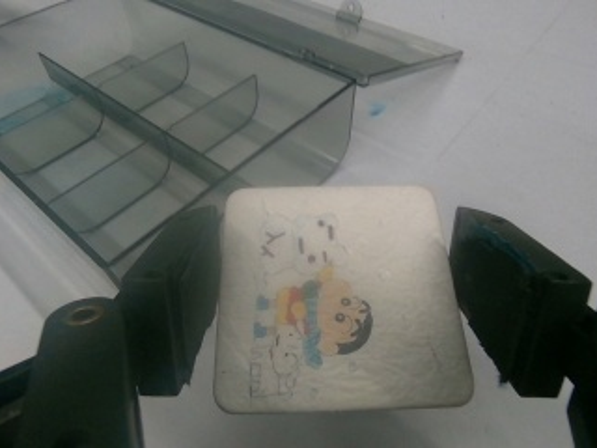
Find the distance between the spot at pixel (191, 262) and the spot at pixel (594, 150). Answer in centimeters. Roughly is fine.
22 centimeters

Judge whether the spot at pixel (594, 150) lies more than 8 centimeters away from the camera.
yes

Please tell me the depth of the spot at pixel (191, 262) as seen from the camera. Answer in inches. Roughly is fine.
3 inches

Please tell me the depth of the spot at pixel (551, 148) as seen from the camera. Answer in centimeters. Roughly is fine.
21 centimeters

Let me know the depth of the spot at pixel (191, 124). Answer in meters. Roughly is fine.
0.22 meters

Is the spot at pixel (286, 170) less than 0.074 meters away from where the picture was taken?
no

